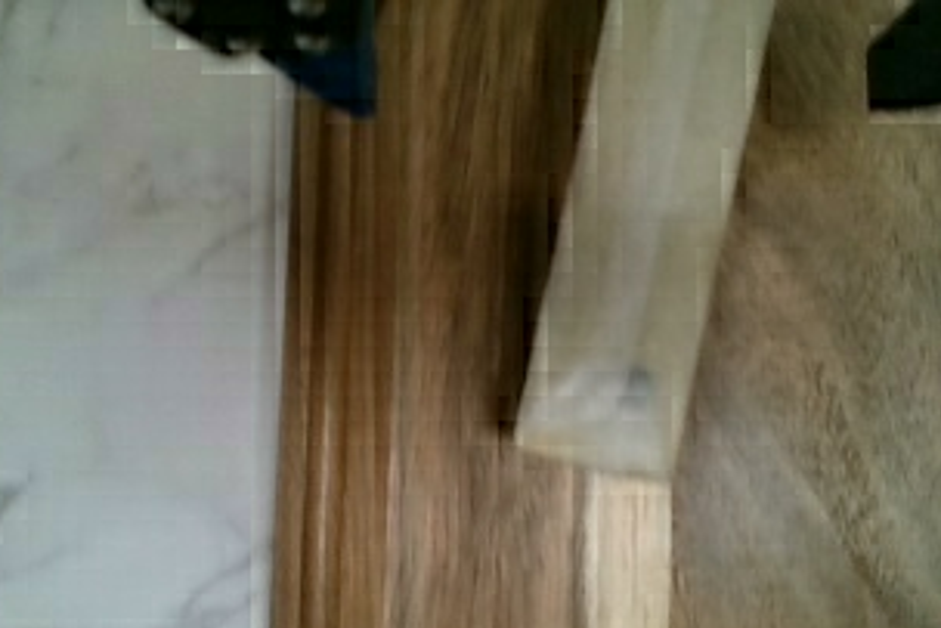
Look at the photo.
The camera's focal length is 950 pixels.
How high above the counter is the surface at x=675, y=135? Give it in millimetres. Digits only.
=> 51
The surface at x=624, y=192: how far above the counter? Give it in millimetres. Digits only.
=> 49
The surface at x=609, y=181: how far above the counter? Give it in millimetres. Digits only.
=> 49
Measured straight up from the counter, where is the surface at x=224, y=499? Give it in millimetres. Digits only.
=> 0
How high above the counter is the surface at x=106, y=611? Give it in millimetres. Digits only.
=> 0
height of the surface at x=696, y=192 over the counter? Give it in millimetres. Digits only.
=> 51
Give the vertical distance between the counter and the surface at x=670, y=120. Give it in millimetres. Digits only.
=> 51
